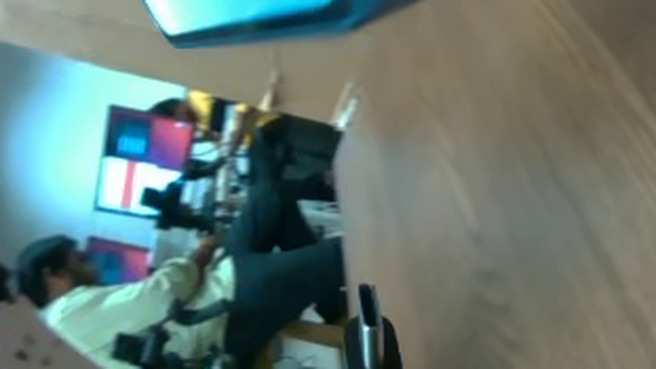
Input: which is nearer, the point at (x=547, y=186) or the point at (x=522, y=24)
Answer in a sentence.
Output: That would be the point at (x=547, y=186).
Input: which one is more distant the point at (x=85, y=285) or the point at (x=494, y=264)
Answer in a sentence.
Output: The point at (x=85, y=285) sits farther back.
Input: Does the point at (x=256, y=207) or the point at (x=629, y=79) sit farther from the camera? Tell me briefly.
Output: Farther: the point at (x=256, y=207)
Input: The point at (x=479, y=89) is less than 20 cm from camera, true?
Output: no
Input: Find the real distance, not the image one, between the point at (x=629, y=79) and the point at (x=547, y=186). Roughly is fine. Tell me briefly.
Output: Best guess: 8 cm.
